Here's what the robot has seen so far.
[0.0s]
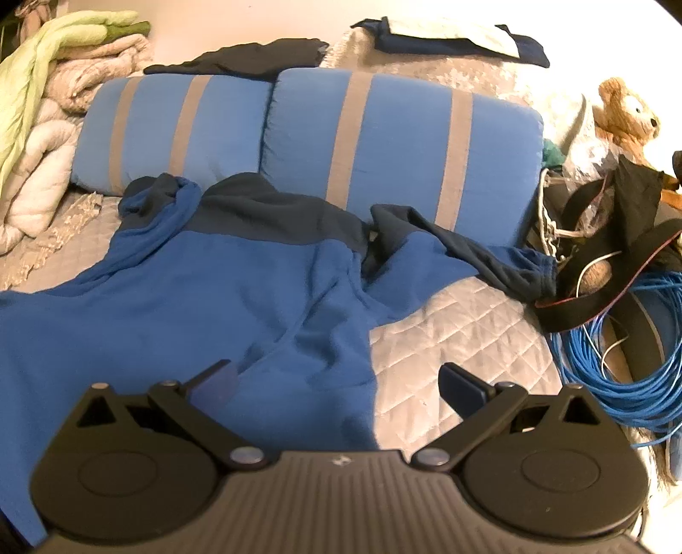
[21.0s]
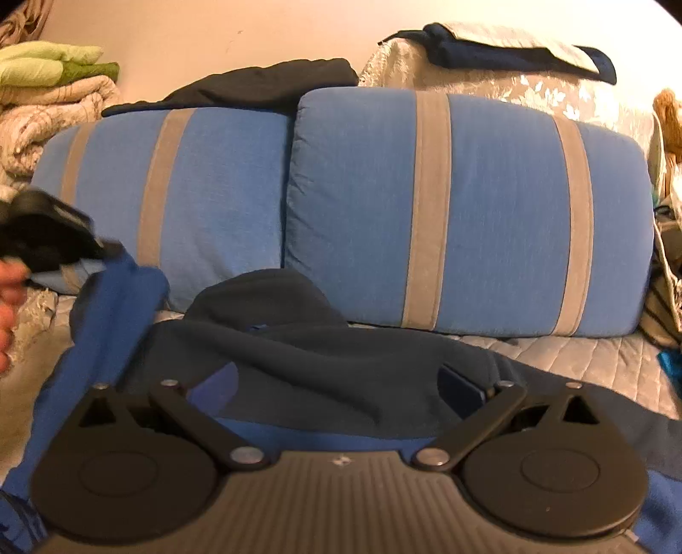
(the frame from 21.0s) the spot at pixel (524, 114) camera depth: 0.327m
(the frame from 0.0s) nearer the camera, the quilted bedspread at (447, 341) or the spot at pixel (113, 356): The spot at pixel (113, 356)
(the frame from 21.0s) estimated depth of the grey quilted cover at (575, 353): 0.311m
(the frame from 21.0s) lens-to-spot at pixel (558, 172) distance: 0.315m
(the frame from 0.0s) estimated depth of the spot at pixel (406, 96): 0.515m
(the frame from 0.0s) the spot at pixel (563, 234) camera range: 0.481m
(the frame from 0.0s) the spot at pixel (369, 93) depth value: 0.524m
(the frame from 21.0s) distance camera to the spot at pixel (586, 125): 0.317m
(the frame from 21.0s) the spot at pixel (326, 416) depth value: 0.247m
